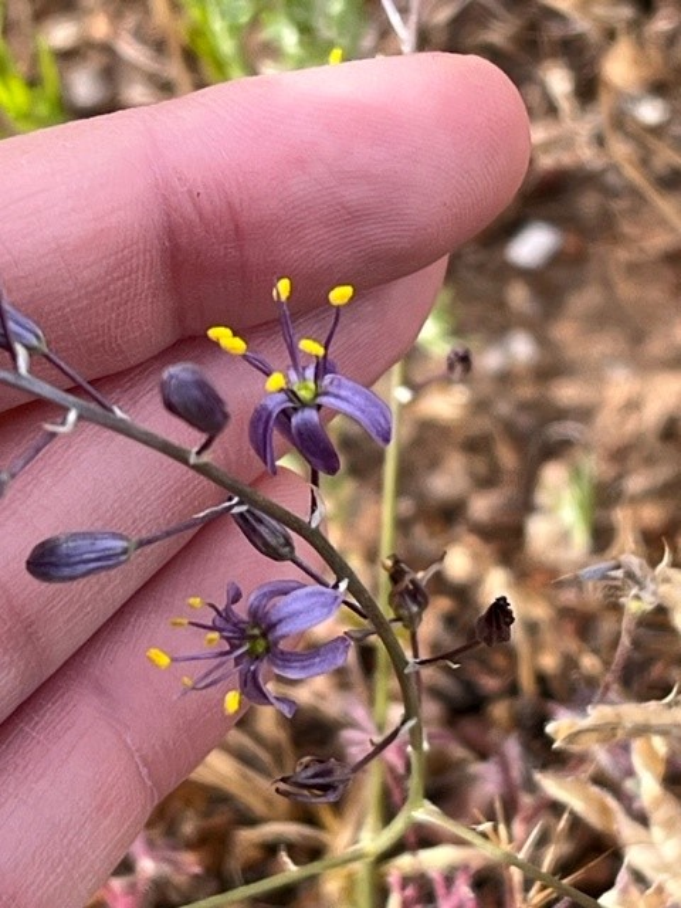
the green stem at pixel (380, 654) vs the purple flower at pixel (263, 641) farther	the green stem
more distant: the surface at (37, 474) or the dark purple bud at pixel (78, 555)	the surface at (37, 474)
straight-line distance the second purple flower at pixel (305, 390) to the green stem at pixel (380, 654)	0.059 metres
the dry plant stem at pixel (617, 656) distance from viewpoint	0.225 metres
camera-to-second purple flower at pixel (305, 390) distance	0.197 metres
the surface at (521, 698) distance to camera	0.286 metres
distance the dry plant stem at pixel (617, 656) to the purple flower at pixel (263, 641)	0.049 metres
